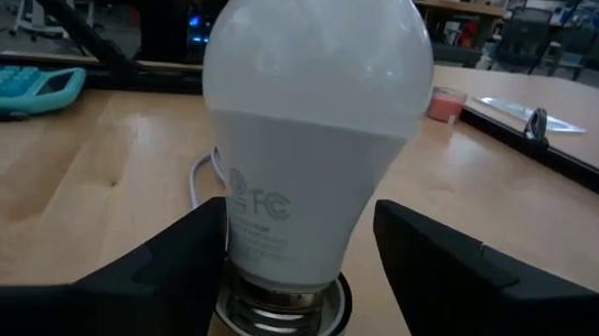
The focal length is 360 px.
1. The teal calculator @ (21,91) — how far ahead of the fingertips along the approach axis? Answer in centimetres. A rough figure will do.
Approx. 27 cm.
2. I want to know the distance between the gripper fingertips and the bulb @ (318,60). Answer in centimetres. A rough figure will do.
Approx. 5 cm.
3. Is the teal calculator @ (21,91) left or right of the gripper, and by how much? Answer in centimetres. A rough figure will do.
26 cm to the left.
